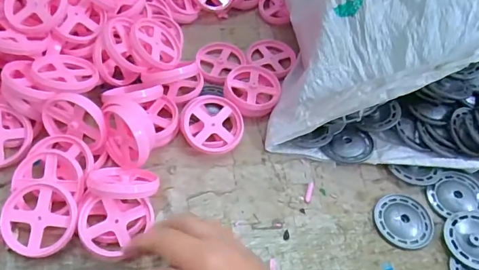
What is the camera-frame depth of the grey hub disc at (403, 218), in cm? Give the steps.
Edge pixels: (374, 222), (433, 222)
Real size parallel to the image plane ~ 5.8 cm
Size in pixels = 433 - 374 = 59 px
Focal length ~ 400 px
Depth = focal length * real size / size in pixels = 400 * 5.8 / 59 = 39.3 cm
